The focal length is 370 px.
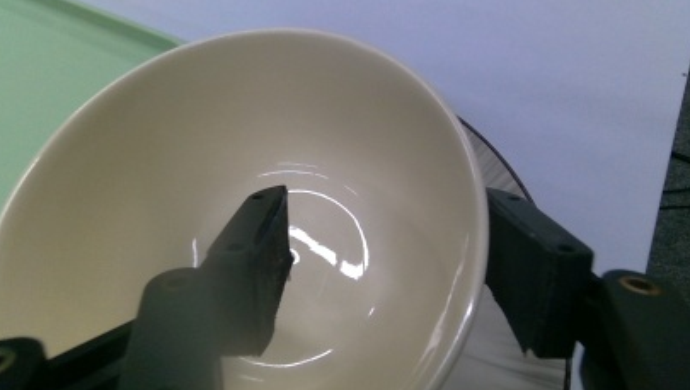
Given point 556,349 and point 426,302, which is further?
point 426,302

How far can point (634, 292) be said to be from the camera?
6.6 cm

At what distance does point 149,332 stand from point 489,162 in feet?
0.424

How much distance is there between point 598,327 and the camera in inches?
2.71

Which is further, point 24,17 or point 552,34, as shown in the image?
point 24,17

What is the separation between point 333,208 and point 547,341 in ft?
0.317

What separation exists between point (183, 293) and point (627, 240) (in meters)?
0.171

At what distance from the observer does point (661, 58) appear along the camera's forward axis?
0.187m

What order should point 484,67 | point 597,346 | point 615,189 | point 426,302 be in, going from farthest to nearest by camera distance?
point 484,67, point 615,189, point 426,302, point 597,346

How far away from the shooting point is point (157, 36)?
21.3cm

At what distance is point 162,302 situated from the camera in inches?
2.51

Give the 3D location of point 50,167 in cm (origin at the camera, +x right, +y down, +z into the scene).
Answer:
(-9.1, -0.8, 11.5)

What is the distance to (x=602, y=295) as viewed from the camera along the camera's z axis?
69 millimetres

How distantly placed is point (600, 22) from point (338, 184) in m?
0.176

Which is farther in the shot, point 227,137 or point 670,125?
point 670,125

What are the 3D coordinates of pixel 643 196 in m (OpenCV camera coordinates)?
(0.131, 0.001, 0.160)

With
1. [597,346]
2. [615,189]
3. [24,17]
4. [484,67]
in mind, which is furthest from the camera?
[24,17]

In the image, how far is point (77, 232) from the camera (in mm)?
124

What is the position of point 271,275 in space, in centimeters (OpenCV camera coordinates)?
(-1.6, 1.8, 8.3)

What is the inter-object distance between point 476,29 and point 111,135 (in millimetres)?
188

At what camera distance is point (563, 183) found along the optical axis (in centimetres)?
16.6

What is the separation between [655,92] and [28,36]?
0.363 meters

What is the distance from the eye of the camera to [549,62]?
193mm
